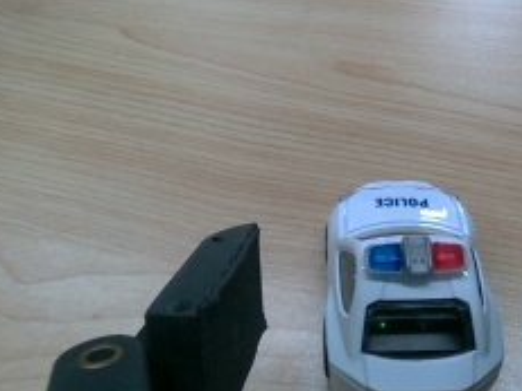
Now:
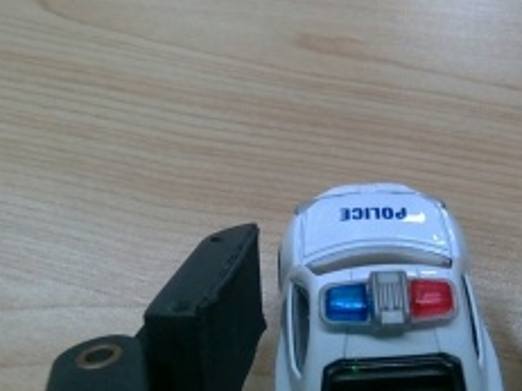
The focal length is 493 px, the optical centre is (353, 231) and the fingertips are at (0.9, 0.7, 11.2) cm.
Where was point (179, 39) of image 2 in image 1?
[238, 63]
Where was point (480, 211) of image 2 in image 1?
[486, 208]
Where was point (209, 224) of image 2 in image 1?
[264, 213]
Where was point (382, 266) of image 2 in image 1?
[410, 235]
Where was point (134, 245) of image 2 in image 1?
[203, 227]
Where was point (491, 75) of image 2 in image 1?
[499, 98]
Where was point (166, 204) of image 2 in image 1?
[228, 196]
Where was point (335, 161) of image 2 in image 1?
[367, 165]
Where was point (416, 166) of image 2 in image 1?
[434, 170]
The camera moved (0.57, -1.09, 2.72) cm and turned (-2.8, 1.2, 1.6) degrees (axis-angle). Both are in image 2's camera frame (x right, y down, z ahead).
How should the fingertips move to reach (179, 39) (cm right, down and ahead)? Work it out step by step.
Match in image 1: (238, 63)
Lens distortion: small
With the camera's turn undone = (238, 63) rotated by (2.8, -1.2, -1.6) degrees = (220, 38)
Shift in x = 220 - 179 = 41 px
Pixels from centre = 220 - 353 = -133 px
Depth = (focal length · move right - pixels from centre · move ahead) / shift = (493 · 0.57 - (-133) · 2.72) / 41 = (281.01 - (-361.76)) / 41 = 642.77 / 41 = 15.7 cm
Right of the camera = (x - centre x) · depth / focal length = (179 - 353) · 15.7 / 493 = -5.5 cm
Down from the camera = (y - centre y) · depth / focal length = (39 - 231) · 15.7 / 493 = -6.1 cm
Offset = (right, down, depth) - fingertips = (-5.5, -6.1, 15.7) - (0.9, 0.7, 11.2) = (-6.4, -6.8, 4.5) cm
Between the fingers? no
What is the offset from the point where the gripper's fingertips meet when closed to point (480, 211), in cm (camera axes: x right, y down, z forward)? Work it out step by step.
Match in image 1: (486, 208)
Lens distortion: small
With the camera's turn undone = (486, 208) rotated by (2.8, -1.2, -1.6) degrees = (474, 180)
Shift in y = 180 - 211 = -31 px
Pixels from centre = 180 - 231 = -51 px
Depth = (focal length · move down - pixels from centre · move ahead) / shift = (493 · (-1.09) - (-51) · 2.72) / (-31) = (-537.37 - (-138.72)) / (-31) = -398.65 / (-31) = 12.9 cm
Right of the camera = (x - centre x) · depth / focal length = (480 - 353) · 12.9 / 493 = 3.3 cm
Down from the camera = (y - centre y) · depth / focal length = (211 - 231) · 12.9 / 493 = -0.5 cm
Offset = (right, down, depth) - fingertips = (3.3, -0.5, 12.9) - (0.9, 0.7, 11.2) = (2.4, -1.2, 1.7) cm
Between the fingers? no
